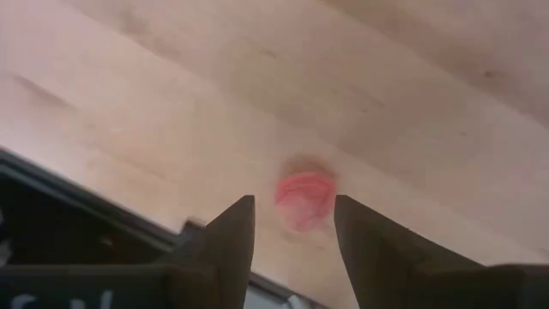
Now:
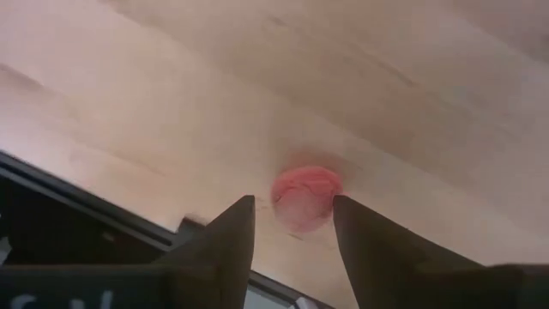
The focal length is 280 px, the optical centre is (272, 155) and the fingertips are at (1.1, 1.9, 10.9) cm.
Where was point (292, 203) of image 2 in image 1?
[288, 205]
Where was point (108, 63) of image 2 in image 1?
[124, 83]
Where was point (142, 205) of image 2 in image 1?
[147, 208]
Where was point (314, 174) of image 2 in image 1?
[309, 180]
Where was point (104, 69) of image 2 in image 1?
[120, 88]
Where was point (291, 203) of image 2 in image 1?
[287, 205]
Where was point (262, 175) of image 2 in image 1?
[262, 180]
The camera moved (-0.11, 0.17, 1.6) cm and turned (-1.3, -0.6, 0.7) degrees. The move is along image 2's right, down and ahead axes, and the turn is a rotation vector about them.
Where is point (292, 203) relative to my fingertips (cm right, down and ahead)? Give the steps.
In image 1: (288, 205)
Lens distortion: small
Corrected for the turn = (288, 205) rotated by (1.3, 0.6, -0.7) degrees = (291, 198)
Shift in y = 198 - 203 = -5 px, too small to triangulate
Depth: about 12.0 cm
Right of the camera = (x - centre x) * depth / focal length = (292 - 272) * 12.0 / 280 = 0.9 cm
Down from the camera = (y - centre y) * depth / focal length = (203 - 155) * 12.0 / 280 = 2.1 cm
Offset = (right, down, depth) - fingertips = (0.9, 2.1, 12.0) - (1.1, 1.9, 10.9) = (-0.2, 0.2, 1.1) cm
If I closed now, would that point be between the fingertips? maybe
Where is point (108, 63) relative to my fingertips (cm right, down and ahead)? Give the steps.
In image 1: (124, 83)
Lens distortion: small
Corrected for the turn = (124, 83) rotated by (1.3, 0.6, -0.7) degrees = (126, 78)
Shift in x = 126 - 108 = 18 px
Pixels from centre = 126 - 272 = -146 px
Depth = (focal length * move right - pixels from centre * move ahead) / shift = (280 * (-0.11) - (-146) * 1.6) / 18 = (-30.8 - (-233.6)) / 18 = 202.8 / 18 = 11.3 cm
Right of the camera = (x - centre x) * depth / focal length = (108 - 272) * 11.3 / 280 = -6.6 cm
Down from the camera = (y - centre y) * depth / focal length = (63 - 155) * 11.3 / 280 = -3.7 cm
Offset = (right, down, depth) - fingertips = (-6.6, -3.7, 11.3) - (1.1, 1.9, 10.9) = (-7.7, -5.6, 0.4) cm
If I closed now, would that point be between the fingertips? no
